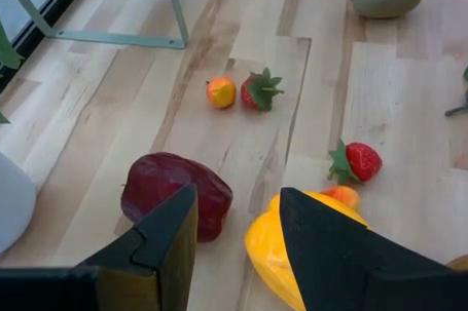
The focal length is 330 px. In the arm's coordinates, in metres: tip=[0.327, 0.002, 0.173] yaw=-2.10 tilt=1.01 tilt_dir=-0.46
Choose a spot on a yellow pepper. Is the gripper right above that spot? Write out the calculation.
Yellow pepper: pixel (263, 239)
Where the gripper would land: (250, 306)
Gap right in the image ≈ 0.011 m
Gap up in the image ≈ 0.026 m
Image right, in the arm's axes = (cos(yaw), sin(yaw)) = (cos(-2.10), sin(-2.10)) = (-0.505, -0.863)
Image up, in the arm's axes = (-sin(yaw), cos(yaw)) = (0.863, -0.505)
Move = gap right · image right + gap up · image up = 0.011 · (-0.505, -0.863) + 0.026 · (0.863, -0.505) = (0.017, -0.023) m
Goal = tip + move = (0.327, 0.002) + (0.017, -0.023) = (0.344, -0.021) m
Length of the move = √(0.017² + (-0.023)²) = 0.029 m
Lined up (within 0.02 m)? 0.029 ≥ 0.02, so no
